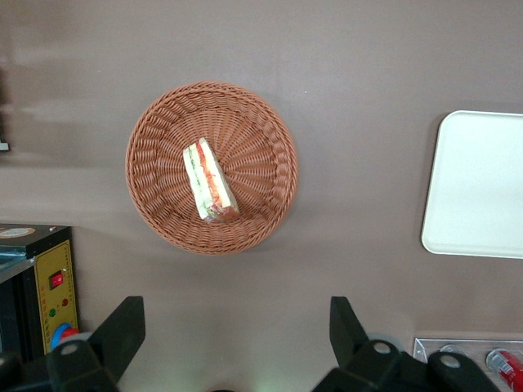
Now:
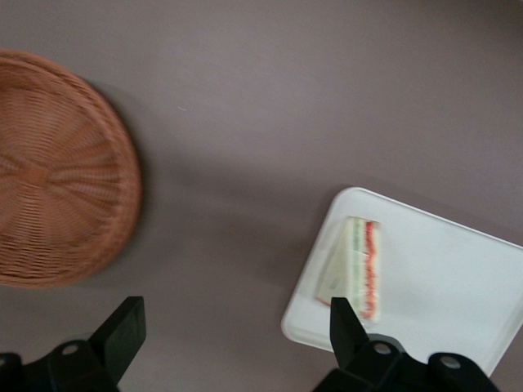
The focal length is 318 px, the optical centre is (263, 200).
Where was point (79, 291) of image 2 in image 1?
[257, 254]
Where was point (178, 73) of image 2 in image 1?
[298, 66]
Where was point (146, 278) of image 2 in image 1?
[306, 231]
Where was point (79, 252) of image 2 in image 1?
[257, 220]
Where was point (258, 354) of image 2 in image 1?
[407, 273]
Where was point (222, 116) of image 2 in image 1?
[337, 87]
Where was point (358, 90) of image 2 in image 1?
[438, 34]
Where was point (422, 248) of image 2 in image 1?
out of view
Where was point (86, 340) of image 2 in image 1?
on the gripper
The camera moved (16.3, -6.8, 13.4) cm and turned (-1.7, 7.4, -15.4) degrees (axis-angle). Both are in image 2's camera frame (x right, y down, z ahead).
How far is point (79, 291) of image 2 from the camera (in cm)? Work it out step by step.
In image 1: (257, 254)
Lens distortion: small
Without the rotation = (257, 254) rotated by (1.7, -7.4, 15.4) degrees = (203, 236)
Shift in x = 203 - 79 = 124 px
Pixels from centre = 203 - 263 = -60 px
Depth = (focal length × move right - pixels from centre × move ahead) / shift = (318 × 16.3 - (-60) × 13.4) / 124 = (5183.4 - (-804)) / 124 = 5987.4 / 124 = 48.3 cm
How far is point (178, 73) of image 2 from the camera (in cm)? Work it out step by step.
In image 1: (298, 66)
Lens distortion: small
Without the rotation = (298, 66) rotated by (1.7, -7.4, 15.4) degrees = (293, 65)
Shift in x = 293 - 178 = 115 px
Pixels from centre = 293 - 263 = 30 px
Depth = (focal length × move right - pixels from centre × move ahead) / shift = (318 × 16.3 - 30 × 13.4) / 115 = (5183.4 - 402) / 115 = 4781.4 / 115 = 41.6 cm
